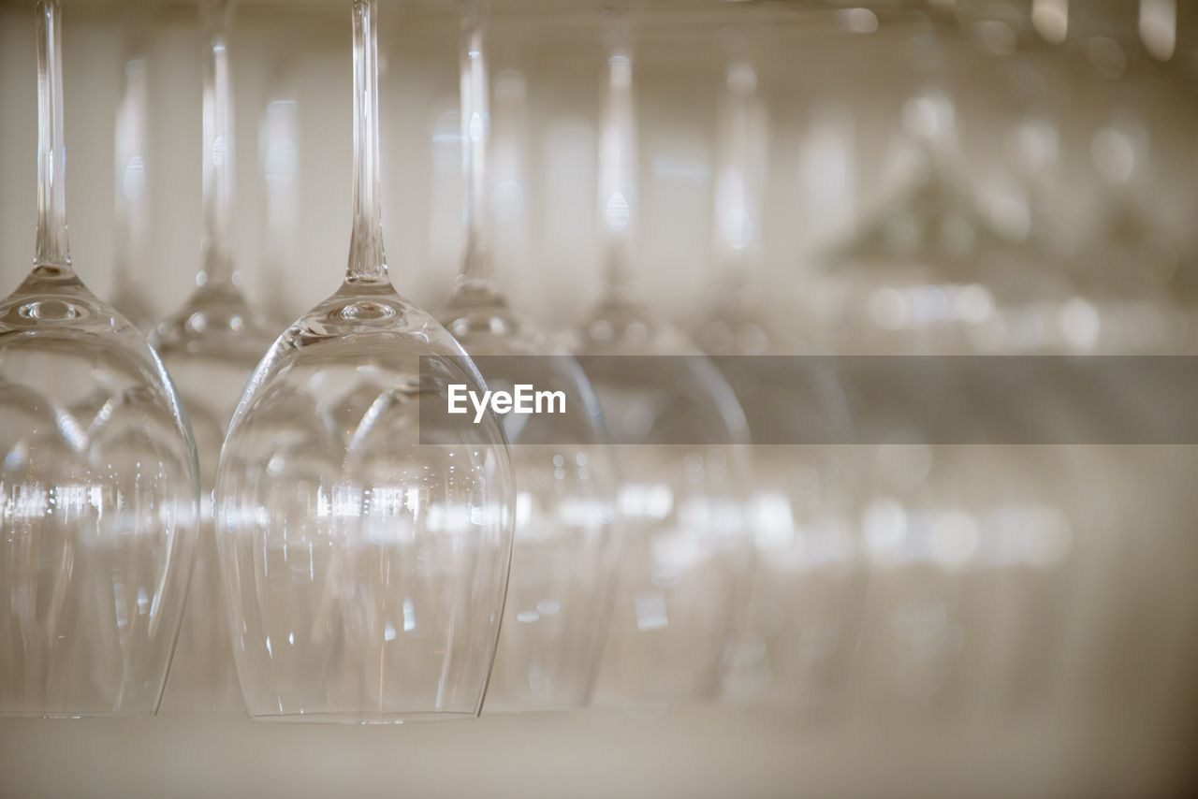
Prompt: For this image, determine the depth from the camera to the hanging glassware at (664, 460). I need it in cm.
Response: 75.8 cm.

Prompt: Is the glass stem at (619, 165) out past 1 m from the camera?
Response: no

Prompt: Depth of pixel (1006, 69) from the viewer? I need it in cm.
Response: The camera is 97.2 cm from pixel (1006, 69).

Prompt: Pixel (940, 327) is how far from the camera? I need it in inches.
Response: It's roughly 37.3 in from the lens.

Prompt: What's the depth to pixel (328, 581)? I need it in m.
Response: The depth is 0.566 m.

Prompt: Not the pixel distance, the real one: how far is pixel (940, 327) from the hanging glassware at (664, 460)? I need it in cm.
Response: My estimate is 22.2 cm.

